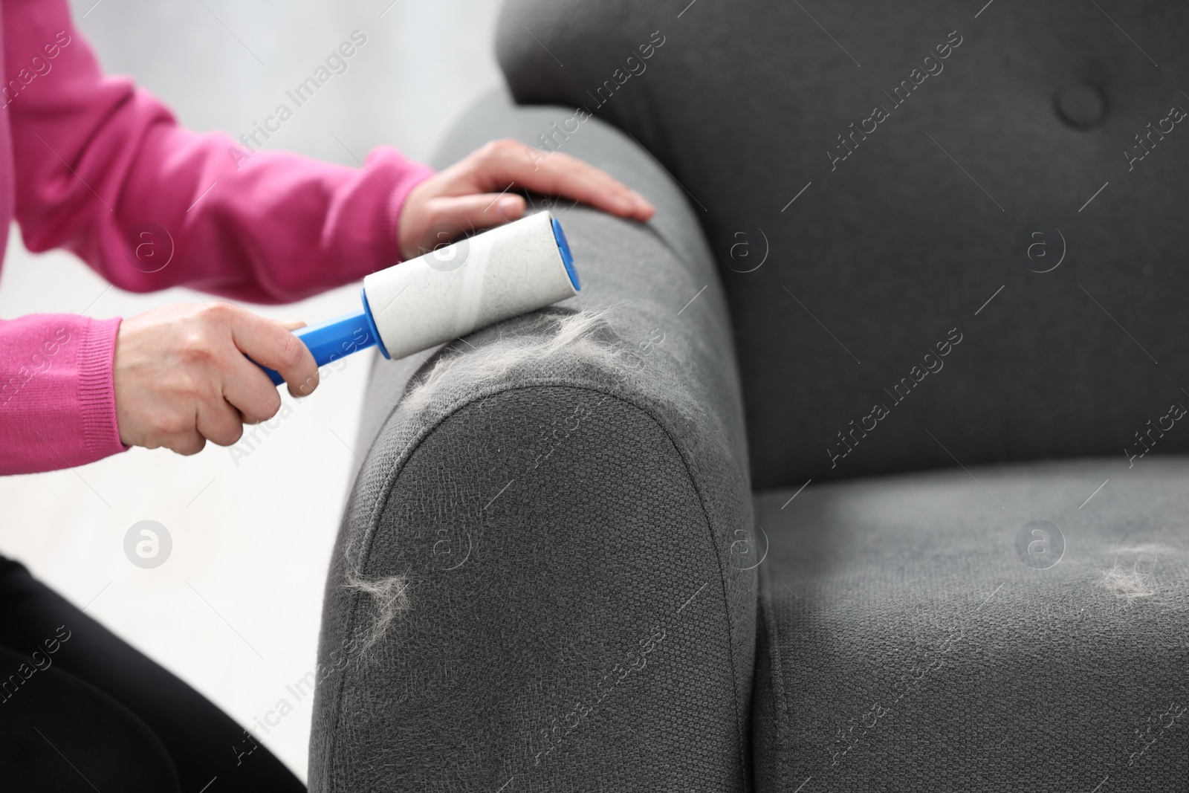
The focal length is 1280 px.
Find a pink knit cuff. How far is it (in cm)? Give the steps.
Location: (99, 389)
Endpoints: (98, 320), (100, 457)
Span in the image = sqrt((100 - 98)^2 + (457 - 320)^2) = 137 px
Actual span ≈ 7.0 cm
Depth = focal length * actual span / span in the image = 1280 * 7.0 / 137 = 65.4 cm
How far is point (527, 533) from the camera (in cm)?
61.5
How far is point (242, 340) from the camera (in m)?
0.657
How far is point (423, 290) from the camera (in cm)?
66.7
